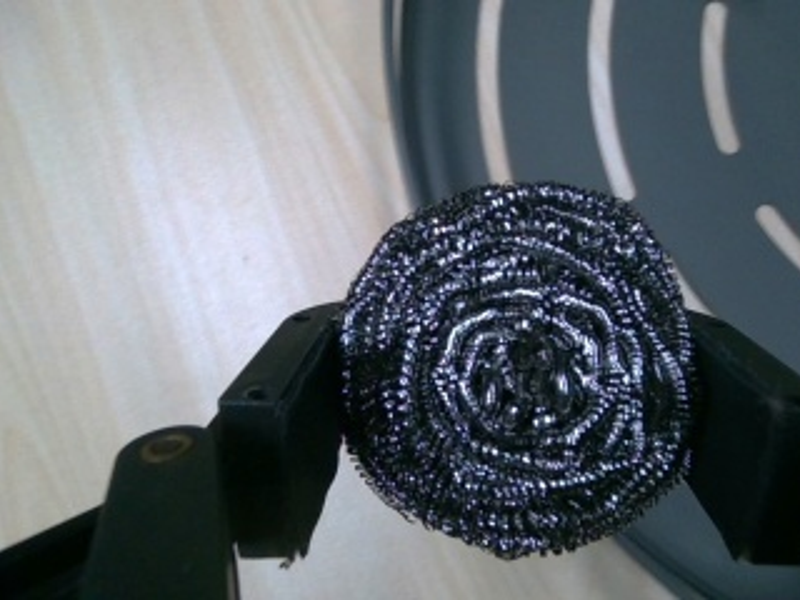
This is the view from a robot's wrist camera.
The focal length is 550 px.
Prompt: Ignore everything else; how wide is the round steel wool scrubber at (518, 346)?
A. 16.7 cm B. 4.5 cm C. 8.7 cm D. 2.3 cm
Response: B.

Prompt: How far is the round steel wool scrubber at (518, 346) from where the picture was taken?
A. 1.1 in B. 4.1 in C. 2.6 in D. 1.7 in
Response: C.

